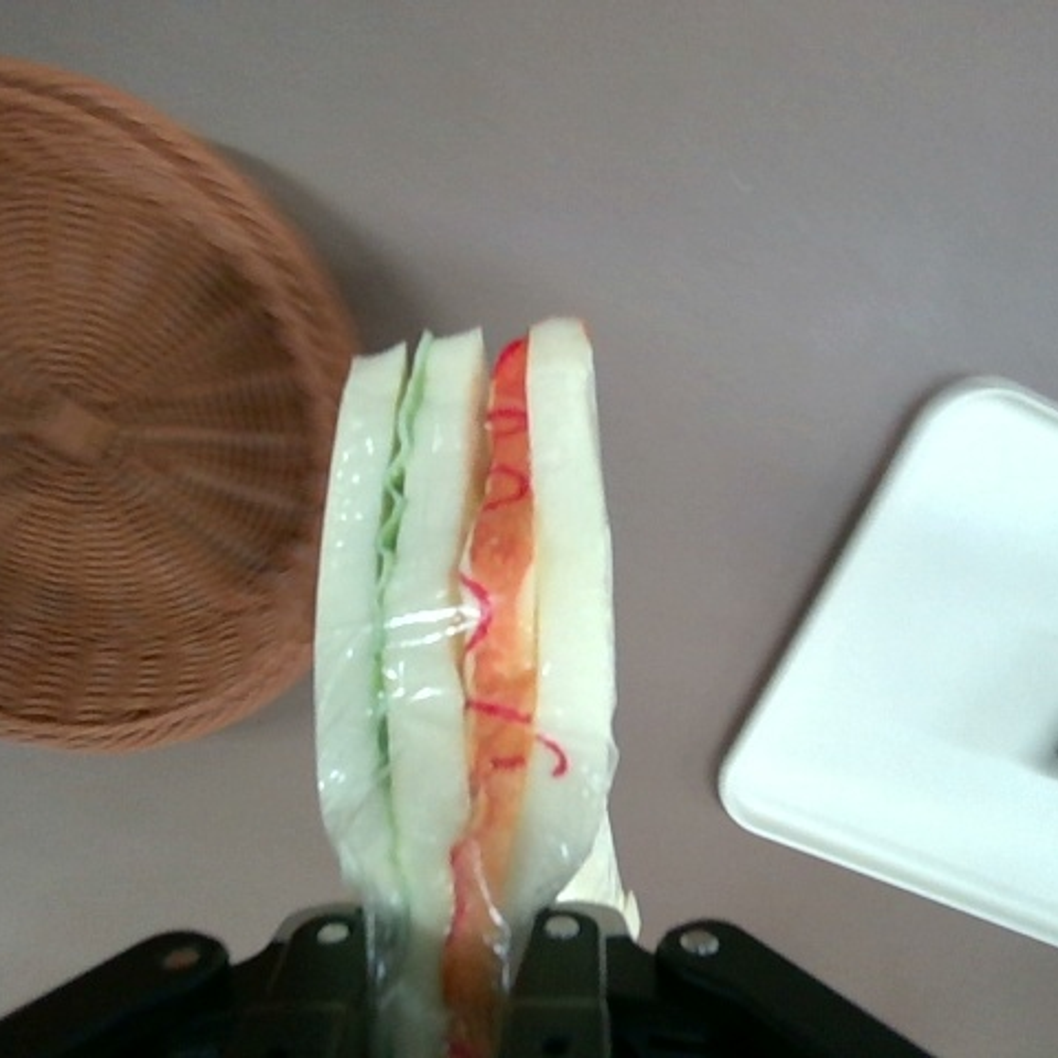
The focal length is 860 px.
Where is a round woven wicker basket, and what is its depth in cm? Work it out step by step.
Pixel: (115, 347)
Edges: (114, 93), (114, 748)
Size in the image = 748 - 93 = 655 px
Actual size ~ 28.3 cm
Distance = focal length * actual size / size in the image = 860 * 28.3 / 655 = 37.2 cm
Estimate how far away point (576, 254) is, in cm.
38.6
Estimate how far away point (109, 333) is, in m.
0.378
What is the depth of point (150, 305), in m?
0.374
